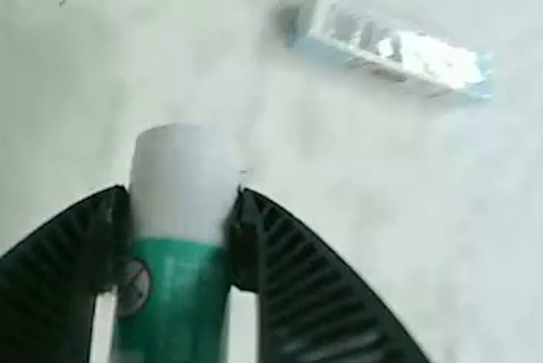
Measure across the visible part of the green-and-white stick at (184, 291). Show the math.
True size ≈ 1.9 cm
Edge pixels: (119, 287), (227, 295)
Apparent size = √((227 - 119)² + (295 - 287)²) = 108 px
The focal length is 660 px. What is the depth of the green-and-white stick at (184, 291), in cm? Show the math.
Distance = focal length × true size / apparent size = 660 × 1.9 / 108 = 11.6 cm
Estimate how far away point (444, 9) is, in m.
0.223
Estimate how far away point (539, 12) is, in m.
0.229
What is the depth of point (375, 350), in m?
0.087
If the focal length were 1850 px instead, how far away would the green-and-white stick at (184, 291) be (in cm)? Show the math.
Distance = focal length × true size / apparent size = 1850 × 1.9 / 108 = 32.5 cm
